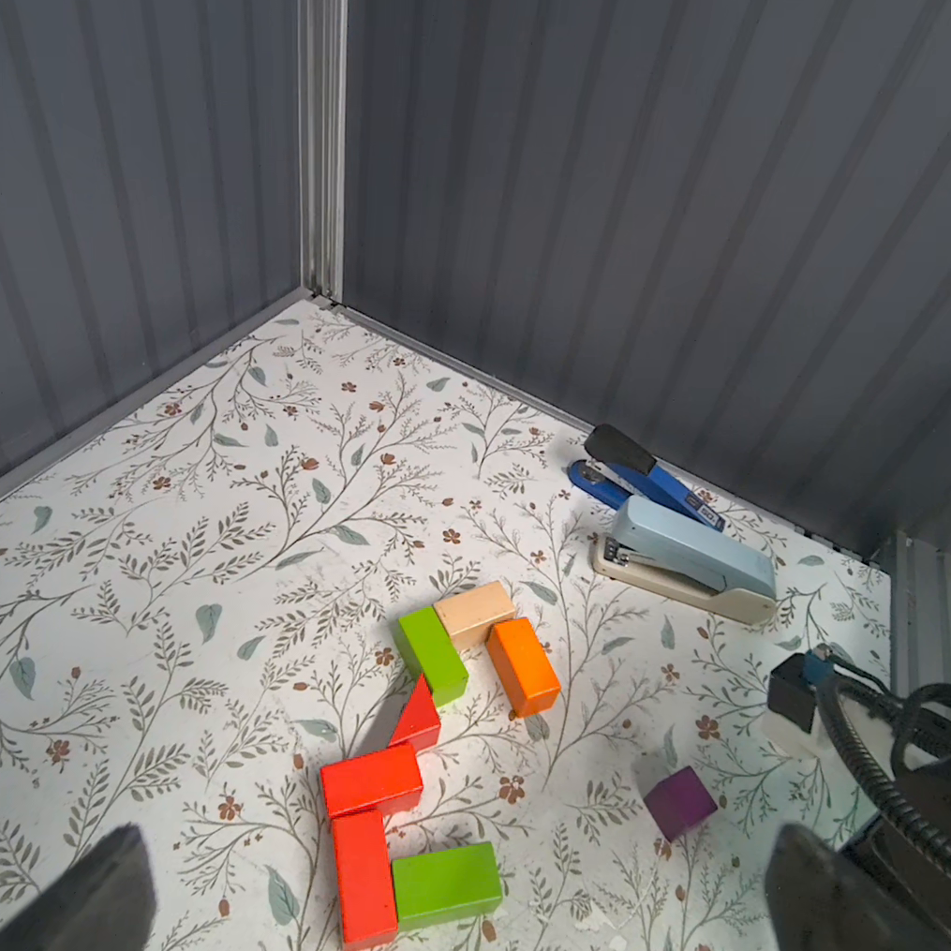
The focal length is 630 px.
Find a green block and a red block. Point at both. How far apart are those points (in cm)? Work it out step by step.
Green block: pixel (447, 884), depth ≈ 35.7 cm
Red block: pixel (378, 782), depth ≈ 38.7 cm
Offset across the image ≈ 5.9 cm
Depth offset = 38.7 - 35.7 = 3.0 cm
Total distance = √(offset across the image² + depth offset²) = √(5.9² + 3.0²) = 6.6 cm
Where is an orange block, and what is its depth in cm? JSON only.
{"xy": [527, 676], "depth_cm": 44.9}
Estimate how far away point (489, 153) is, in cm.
64.4
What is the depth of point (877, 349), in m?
0.571
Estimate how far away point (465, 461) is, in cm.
62.8
